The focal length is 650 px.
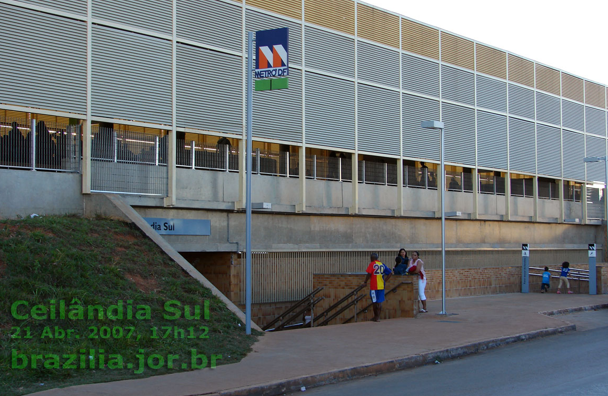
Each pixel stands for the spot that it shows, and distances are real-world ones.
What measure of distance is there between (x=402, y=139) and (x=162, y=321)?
58.4ft

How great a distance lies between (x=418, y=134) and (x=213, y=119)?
10.8 meters

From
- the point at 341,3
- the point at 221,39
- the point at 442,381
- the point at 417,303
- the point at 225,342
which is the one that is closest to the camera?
the point at 442,381

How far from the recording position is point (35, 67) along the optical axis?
707 inches

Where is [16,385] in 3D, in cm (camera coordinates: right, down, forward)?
(-392, 256, 881)

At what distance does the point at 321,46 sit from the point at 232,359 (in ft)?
54.5

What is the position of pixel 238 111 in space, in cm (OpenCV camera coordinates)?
(-225, -298, 2225)

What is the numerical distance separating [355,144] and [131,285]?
14262 mm

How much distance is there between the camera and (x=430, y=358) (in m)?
12.2

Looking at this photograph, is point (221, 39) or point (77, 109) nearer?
point (77, 109)

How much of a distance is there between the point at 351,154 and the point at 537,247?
14007 mm

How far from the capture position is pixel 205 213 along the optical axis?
2162 centimetres

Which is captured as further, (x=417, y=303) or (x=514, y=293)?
(x=514, y=293)

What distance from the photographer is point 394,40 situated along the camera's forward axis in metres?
28.0

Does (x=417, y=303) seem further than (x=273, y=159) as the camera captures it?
No

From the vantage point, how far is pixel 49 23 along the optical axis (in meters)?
18.3

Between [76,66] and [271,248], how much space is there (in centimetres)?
886

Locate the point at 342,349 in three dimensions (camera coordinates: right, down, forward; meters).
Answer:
(0.73, 2.90, 12.37)

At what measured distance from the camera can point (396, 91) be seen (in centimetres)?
2783

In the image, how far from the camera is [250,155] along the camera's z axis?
46.9 ft

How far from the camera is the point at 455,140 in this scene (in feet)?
99.6

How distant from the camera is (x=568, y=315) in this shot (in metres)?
20.4

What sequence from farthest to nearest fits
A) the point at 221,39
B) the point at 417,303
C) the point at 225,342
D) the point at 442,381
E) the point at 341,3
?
the point at 341,3 → the point at 221,39 → the point at 417,303 → the point at 225,342 → the point at 442,381
